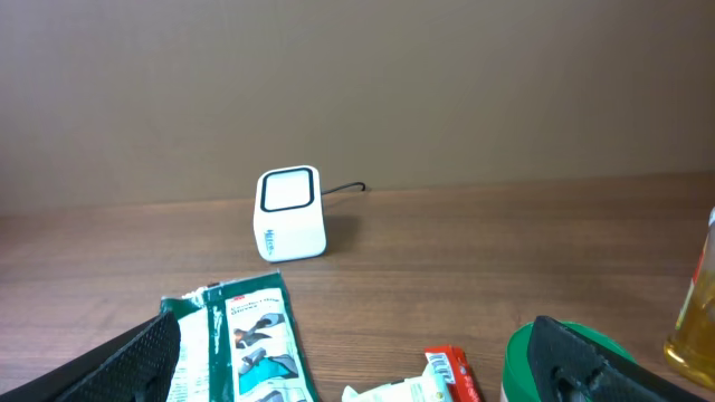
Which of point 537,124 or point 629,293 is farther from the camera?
point 537,124

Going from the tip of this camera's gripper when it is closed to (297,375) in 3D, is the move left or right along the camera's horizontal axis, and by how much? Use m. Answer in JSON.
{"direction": "left", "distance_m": 0.046}

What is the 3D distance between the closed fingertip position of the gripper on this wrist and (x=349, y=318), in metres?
0.283

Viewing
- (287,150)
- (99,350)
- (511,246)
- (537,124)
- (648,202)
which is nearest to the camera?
(99,350)

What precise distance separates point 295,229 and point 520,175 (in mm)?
381

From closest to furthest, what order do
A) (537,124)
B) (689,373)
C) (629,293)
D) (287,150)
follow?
(689,373) → (629,293) → (537,124) → (287,150)

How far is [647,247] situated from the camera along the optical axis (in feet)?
1.326

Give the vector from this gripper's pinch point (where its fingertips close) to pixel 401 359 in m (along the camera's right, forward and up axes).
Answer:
(0.041, 0.217, -0.102)

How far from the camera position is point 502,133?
0.569 meters

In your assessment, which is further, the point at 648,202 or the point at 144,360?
the point at 648,202

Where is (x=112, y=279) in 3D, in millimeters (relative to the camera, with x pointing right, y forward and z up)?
(-328, 487, -108)

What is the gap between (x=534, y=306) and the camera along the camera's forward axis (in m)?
0.346

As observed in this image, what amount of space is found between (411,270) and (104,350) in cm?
37.3

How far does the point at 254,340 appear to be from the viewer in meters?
0.332

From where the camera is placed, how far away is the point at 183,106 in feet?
2.055

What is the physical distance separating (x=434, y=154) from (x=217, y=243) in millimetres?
370

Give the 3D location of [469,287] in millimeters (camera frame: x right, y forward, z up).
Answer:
(123, 383, -93)

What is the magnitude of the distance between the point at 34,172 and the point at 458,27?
0.857 metres

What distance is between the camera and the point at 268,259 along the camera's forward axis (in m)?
0.471

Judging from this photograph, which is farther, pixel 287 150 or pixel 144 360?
pixel 287 150

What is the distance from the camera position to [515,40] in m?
0.508

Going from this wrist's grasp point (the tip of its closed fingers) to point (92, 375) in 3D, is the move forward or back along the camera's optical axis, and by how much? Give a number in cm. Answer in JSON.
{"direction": "back", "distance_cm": 3.1}

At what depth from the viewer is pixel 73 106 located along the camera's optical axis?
2.155 feet

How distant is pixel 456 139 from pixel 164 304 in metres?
0.471

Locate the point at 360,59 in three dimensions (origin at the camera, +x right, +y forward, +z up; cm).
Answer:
(1.0, 55.0, 21.3)

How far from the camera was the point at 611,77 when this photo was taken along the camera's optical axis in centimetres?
51.0

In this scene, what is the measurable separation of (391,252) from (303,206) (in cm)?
12.8
